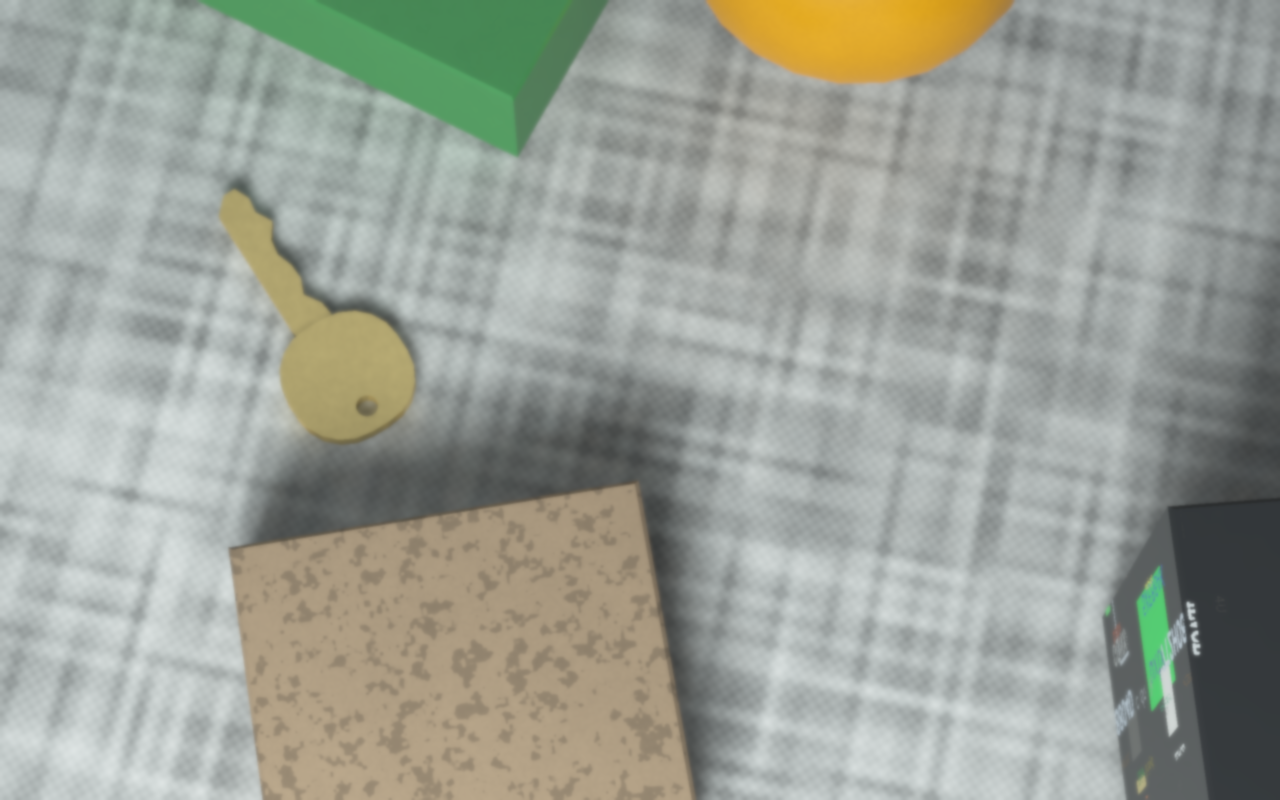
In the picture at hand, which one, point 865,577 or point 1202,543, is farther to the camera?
point 865,577

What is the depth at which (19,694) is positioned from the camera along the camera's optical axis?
1.796ft

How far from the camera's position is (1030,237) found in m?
0.576

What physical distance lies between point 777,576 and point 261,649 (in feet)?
0.306

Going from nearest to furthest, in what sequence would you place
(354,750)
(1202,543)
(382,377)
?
(1202,543)
(354,750)
(382,377)

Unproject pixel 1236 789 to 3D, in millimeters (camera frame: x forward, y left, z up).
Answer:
(471, -90, -59)

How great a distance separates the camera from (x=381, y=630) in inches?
20.84

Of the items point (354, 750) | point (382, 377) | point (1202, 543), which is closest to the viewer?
point (1202, 543)

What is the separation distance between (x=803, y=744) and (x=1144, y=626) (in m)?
0.067

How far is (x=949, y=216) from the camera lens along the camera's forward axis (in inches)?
22.72

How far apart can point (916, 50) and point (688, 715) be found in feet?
0.406

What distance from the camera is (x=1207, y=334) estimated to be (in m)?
0.570

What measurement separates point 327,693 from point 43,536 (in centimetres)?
6.7

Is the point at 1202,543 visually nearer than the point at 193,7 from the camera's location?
Yes

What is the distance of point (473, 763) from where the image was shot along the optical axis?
1.713 feet

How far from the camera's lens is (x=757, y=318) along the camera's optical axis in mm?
570

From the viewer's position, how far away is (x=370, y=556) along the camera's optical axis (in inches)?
21.00

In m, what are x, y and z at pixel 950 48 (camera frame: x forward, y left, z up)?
(0.555, -0.055, 0.062)

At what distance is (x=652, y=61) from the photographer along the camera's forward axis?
587 mm

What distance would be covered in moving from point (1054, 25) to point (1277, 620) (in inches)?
6.02

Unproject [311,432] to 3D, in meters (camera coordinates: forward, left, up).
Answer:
(0.561, 0.059, -0.006)

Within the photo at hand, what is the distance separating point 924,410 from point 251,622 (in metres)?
0.128

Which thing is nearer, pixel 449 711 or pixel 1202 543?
pixel 1202 543
